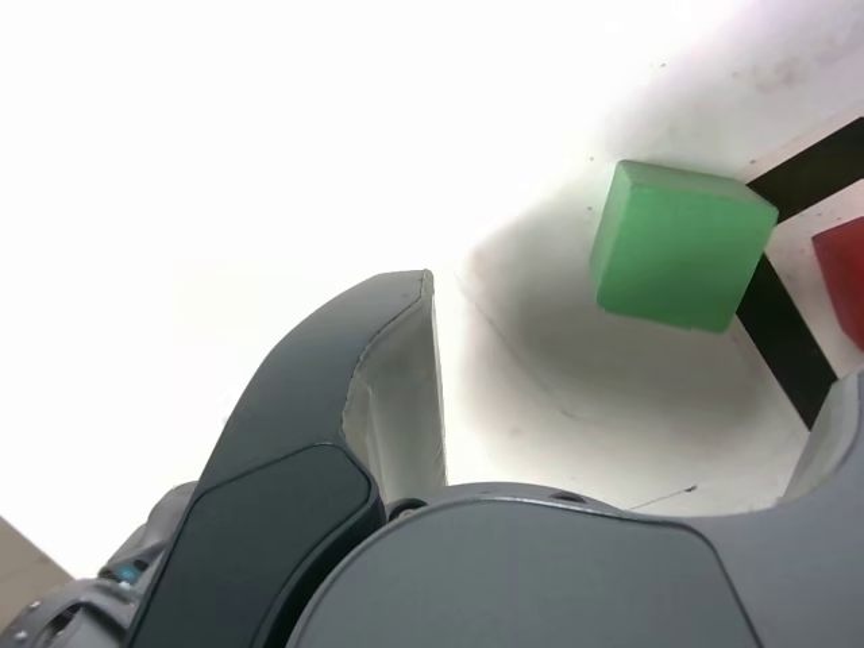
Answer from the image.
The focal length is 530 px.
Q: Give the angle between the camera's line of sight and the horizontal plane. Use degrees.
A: 61°
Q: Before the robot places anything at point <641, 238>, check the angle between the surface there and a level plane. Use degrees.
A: 1°
